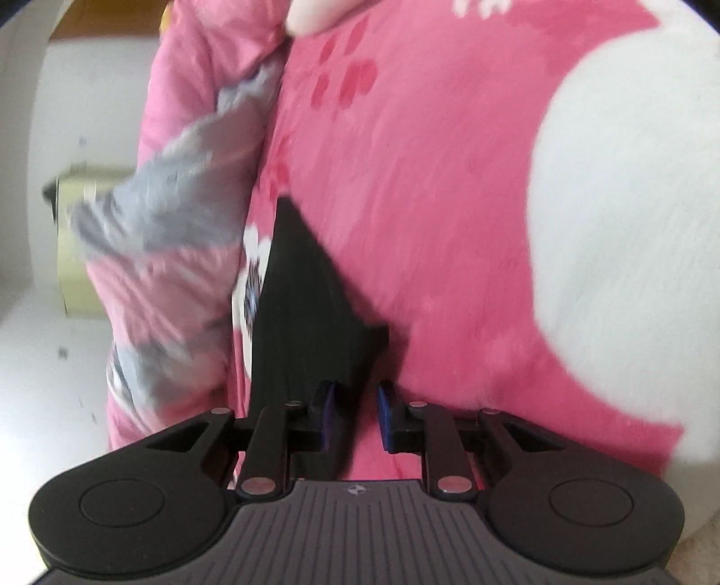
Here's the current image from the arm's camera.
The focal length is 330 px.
1. Is distance camera to the black cloth @ 306,311 smaller than 20 inches? Return a boolean.
true
2. Let me check the distance from the surface at 430,74 to the black cloth @ 306,311.
6.8 inches
3. Estimate the distance between the camera and the surface at 222,548.
1.6 inches
